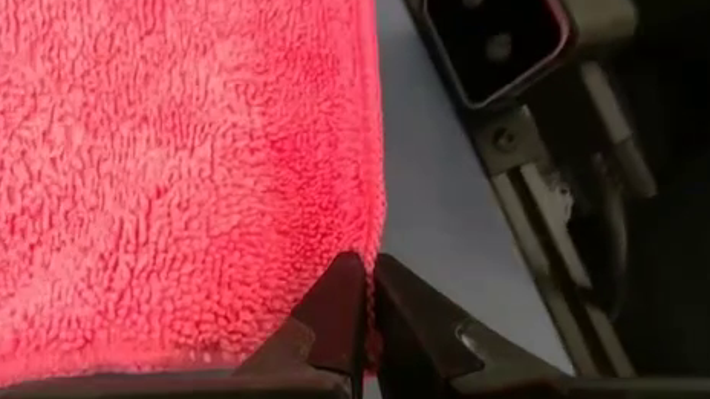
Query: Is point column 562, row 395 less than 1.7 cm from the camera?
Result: No.
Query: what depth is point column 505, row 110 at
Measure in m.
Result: The camera is 0.172 m from point column 505, row 110.
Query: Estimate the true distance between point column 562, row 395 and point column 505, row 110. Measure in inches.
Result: My estimate is 5.8 in.
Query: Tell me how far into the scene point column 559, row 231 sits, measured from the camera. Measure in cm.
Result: I'd say 16.9 cm.
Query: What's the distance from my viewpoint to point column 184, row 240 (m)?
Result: The camera is 0.121 m from point column 184, row 240.
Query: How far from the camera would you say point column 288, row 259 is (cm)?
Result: Around 12.4 cm.
